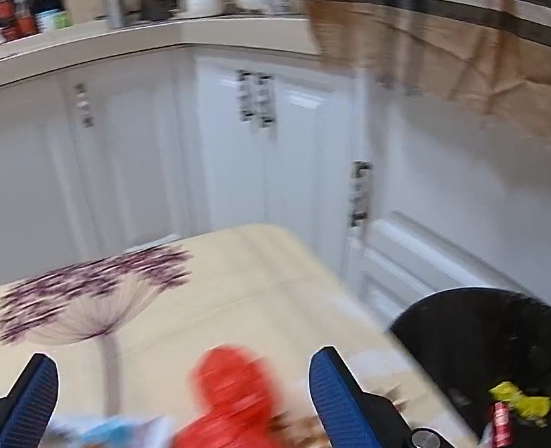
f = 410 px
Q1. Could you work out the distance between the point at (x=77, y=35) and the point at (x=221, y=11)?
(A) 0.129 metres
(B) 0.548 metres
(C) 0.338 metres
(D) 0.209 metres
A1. B

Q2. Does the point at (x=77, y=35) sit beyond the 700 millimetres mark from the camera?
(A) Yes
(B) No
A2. A

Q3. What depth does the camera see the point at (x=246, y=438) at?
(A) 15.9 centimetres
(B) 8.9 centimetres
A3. A

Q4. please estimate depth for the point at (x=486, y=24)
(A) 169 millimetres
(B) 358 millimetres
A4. B

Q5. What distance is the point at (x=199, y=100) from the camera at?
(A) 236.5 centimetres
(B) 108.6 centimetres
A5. B

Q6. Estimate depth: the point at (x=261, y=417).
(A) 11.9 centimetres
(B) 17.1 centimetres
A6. B

